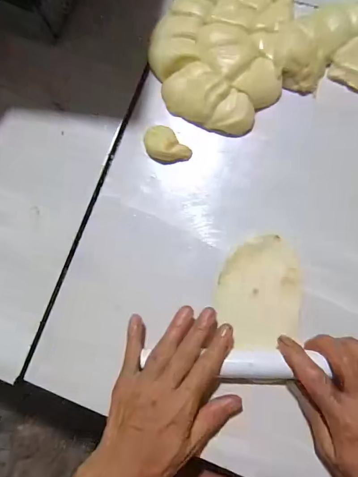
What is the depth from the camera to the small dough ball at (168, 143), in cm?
38.3
